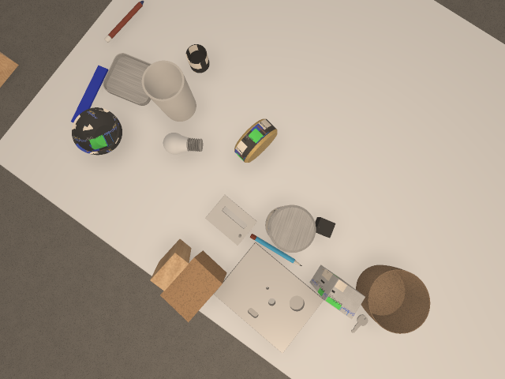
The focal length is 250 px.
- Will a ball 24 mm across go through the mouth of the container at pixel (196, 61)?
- yes
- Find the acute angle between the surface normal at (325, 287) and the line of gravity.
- 90 deg
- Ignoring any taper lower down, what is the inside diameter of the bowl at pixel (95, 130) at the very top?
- 82 mm
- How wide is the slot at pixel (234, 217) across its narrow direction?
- 11 mm
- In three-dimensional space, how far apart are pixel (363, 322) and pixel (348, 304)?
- 139 mm
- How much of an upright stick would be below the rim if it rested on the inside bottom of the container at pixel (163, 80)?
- 98 mm
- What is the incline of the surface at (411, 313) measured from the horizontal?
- 86 deg
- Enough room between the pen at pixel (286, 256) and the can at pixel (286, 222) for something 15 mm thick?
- no
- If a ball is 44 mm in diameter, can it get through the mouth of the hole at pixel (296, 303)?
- no
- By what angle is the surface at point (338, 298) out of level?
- 0 deg
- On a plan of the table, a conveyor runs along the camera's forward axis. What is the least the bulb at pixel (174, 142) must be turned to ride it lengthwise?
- 86 deg
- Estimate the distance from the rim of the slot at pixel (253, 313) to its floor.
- 7 mm
